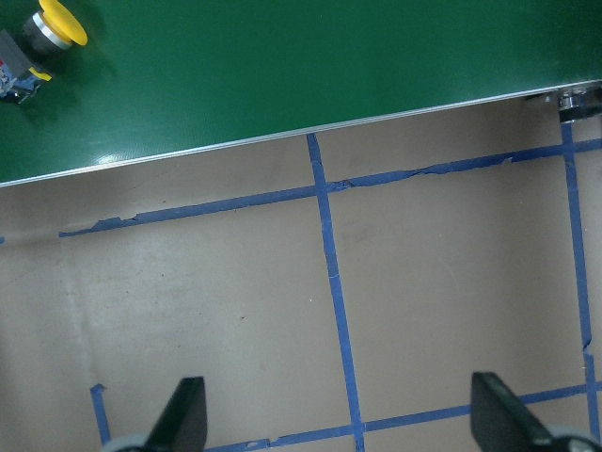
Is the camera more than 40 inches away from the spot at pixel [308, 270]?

No

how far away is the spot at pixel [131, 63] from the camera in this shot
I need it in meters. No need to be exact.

About 0.33 meters

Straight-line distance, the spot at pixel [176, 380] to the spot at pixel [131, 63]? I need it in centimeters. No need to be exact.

About 29 centimeters

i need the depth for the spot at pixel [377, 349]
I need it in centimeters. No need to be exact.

About 43 centimeters

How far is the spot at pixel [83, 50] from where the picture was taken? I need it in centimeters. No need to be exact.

About 33 centimeters

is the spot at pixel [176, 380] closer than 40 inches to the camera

Yes

